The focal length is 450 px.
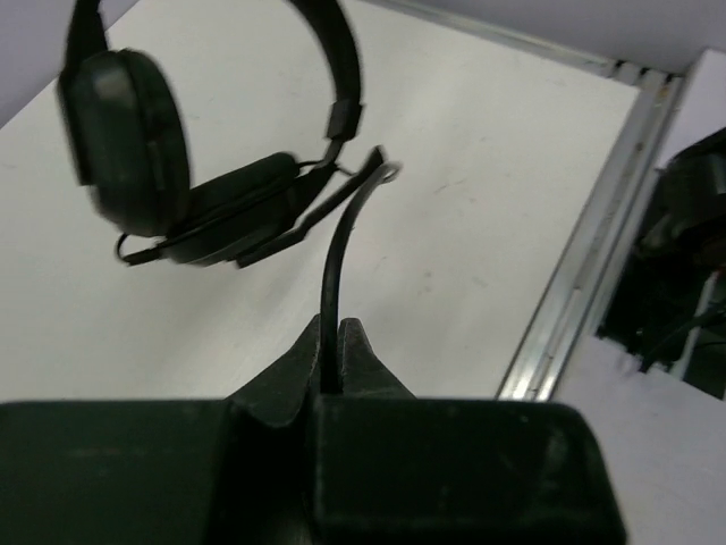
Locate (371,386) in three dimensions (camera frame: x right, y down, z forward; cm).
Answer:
(0.3, 2.1, 8.7)

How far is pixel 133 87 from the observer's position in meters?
0.20

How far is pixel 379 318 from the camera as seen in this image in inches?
17.33

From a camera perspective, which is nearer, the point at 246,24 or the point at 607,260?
the point at 607,260

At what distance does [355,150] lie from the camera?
1.713 ft

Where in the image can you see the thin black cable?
(337, 244)

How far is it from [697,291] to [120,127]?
1.585 ft

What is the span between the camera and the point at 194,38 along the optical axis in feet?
2.05

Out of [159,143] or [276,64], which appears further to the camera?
[276,64]

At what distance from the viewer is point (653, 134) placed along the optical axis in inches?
20.05

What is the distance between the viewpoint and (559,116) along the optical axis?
51.3 centimetres

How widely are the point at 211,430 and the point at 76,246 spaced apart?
56.3 centimetres

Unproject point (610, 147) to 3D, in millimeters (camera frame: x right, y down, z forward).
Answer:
(286, -144, 492)

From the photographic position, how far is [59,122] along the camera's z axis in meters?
0.58

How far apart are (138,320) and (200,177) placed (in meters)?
0.18

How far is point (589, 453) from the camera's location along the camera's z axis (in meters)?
0.03

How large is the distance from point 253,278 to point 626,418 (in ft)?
1.22
